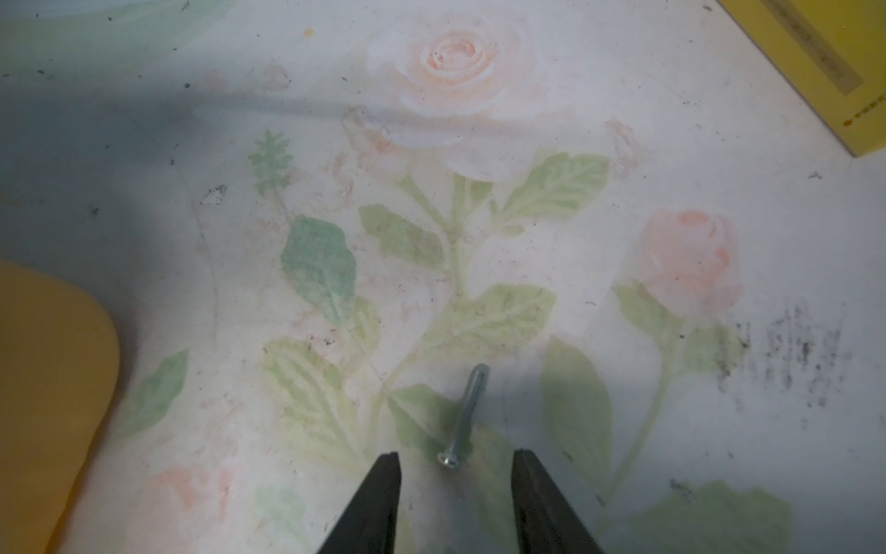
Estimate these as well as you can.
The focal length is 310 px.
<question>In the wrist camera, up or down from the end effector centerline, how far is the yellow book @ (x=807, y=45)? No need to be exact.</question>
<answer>up by 119 mm</answer>
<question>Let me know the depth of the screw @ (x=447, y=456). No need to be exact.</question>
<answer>approximately 117 mm</answer>
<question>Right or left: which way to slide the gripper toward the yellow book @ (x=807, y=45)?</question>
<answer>right</answer>
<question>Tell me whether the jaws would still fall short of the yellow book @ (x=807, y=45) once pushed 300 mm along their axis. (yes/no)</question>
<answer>no</answer>
